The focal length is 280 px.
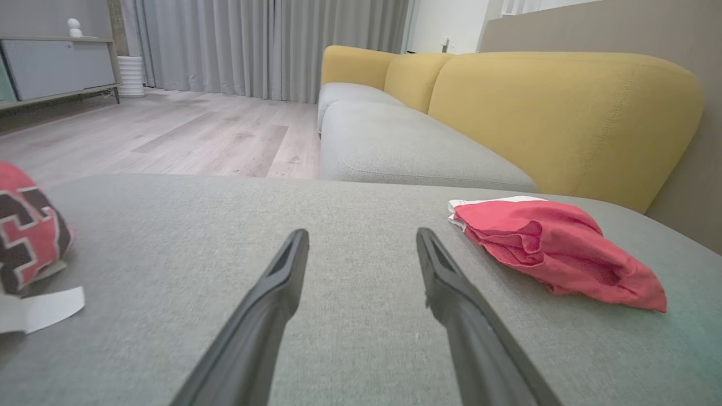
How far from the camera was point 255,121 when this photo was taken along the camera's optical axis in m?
2.28

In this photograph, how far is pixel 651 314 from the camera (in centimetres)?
25.6

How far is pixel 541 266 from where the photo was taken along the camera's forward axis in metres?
0.23

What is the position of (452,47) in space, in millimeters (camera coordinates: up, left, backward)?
(1258, -673, -2024)

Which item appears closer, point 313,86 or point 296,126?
point 296,126

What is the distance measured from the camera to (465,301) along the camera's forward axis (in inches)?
2.97

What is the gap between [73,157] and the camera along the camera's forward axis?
126.0 cm

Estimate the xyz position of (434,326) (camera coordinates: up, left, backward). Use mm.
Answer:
(-85, -56, -212)

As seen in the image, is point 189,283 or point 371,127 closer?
point 189,283

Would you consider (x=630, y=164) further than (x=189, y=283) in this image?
Yes

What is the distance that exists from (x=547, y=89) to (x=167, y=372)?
101.9cm

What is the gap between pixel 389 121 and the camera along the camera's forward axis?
39.81 inches

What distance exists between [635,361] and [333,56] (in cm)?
289.2

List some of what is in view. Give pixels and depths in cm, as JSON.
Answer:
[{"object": "yellow backrest", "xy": [553, 107], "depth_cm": 76.0}]

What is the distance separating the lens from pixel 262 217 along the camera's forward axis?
0.31 metres

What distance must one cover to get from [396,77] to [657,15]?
1.74 meters

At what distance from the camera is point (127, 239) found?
0.841 feet

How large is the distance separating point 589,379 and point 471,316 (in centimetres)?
20.5
